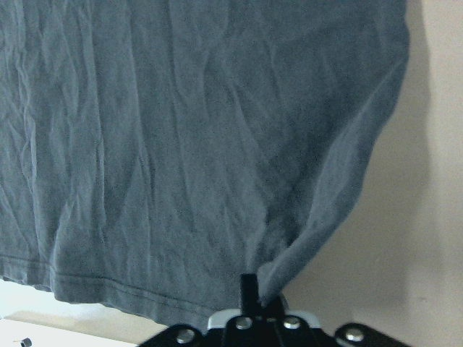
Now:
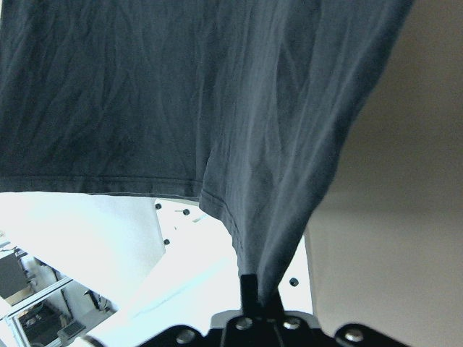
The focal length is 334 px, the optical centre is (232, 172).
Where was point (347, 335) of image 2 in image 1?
on the gripper
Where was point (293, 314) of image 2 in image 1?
on the gripper
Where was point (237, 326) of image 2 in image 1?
on the gripper
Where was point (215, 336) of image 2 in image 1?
on the gripper
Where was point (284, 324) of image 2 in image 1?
on the gripper
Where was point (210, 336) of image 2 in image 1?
on the gripper
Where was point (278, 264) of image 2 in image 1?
on the gripper
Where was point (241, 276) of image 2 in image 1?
on the gripper
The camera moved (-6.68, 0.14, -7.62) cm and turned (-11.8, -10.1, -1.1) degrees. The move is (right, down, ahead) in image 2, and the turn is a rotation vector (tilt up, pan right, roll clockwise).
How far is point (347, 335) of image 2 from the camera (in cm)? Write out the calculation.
In image 1: it moves with the camera, so can't triangulate
Depth ≈ 9.5 cm
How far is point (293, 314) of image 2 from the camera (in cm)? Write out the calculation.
In image 1: it moves with the camera, so can't triangulate
Depth ≈ 11.6 cm
